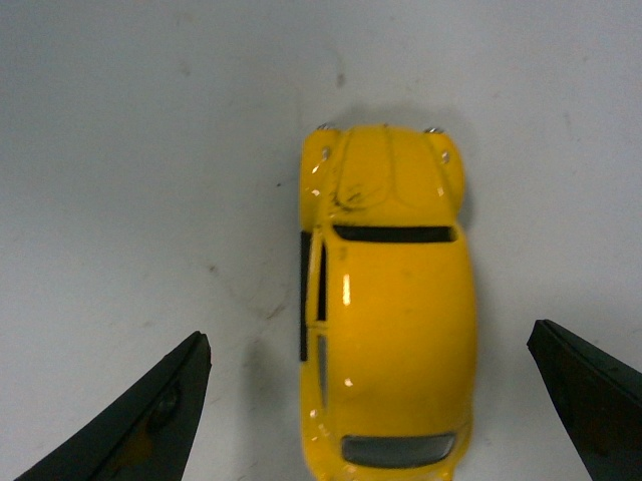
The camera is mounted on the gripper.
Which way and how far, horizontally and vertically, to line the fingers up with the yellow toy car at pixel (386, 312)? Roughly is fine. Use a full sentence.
Getting the TCP in line with the yellow toy car at pixel (386, 312) takes 6 millimetres right and 16 millimetres up.
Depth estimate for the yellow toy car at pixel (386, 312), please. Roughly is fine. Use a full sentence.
The camera depth at the yellow toy car at pixel (386, 312) is 84 millimetres.
